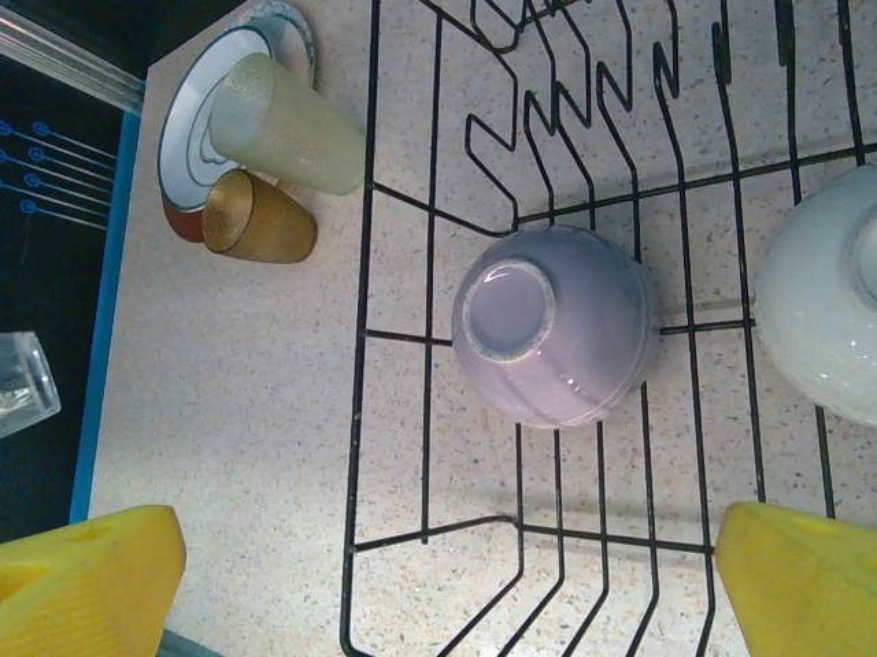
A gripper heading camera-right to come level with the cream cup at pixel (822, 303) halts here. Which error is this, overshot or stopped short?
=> stopped short
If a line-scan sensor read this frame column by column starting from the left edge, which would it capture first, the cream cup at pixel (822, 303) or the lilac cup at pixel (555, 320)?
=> the lilac cup
